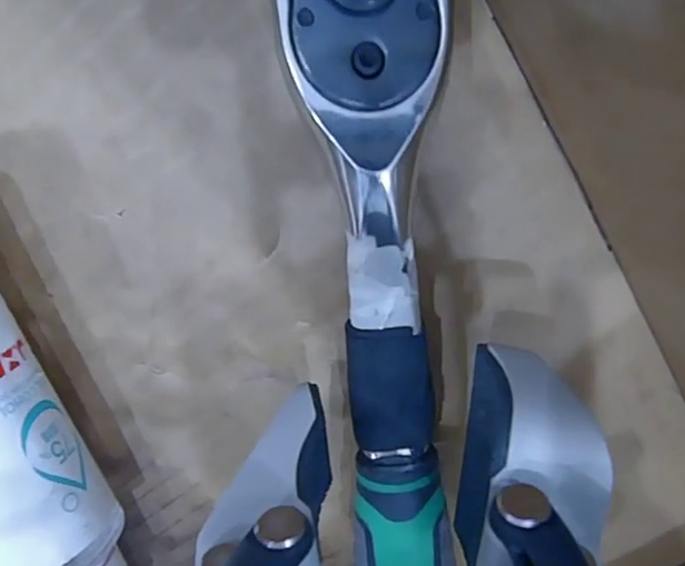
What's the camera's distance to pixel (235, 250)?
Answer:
0.134m.
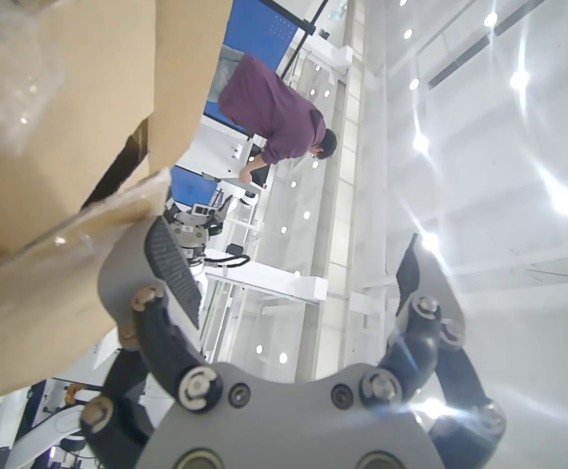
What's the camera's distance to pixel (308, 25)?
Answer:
1.801m.
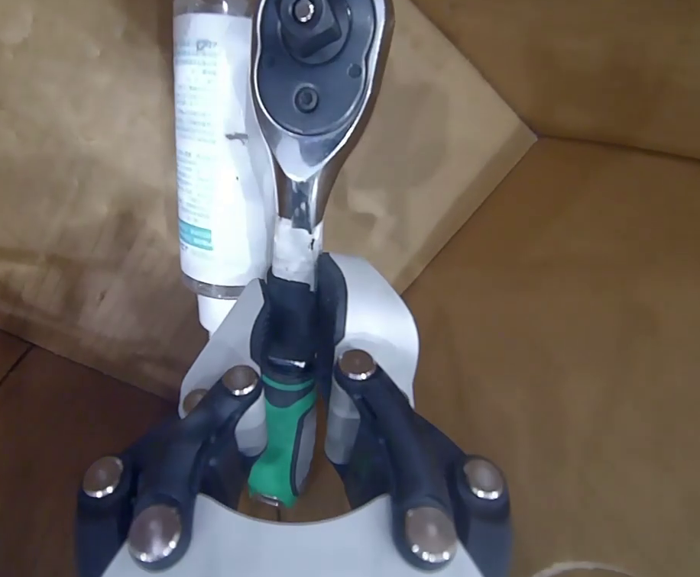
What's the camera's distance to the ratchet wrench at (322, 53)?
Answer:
0.082m.
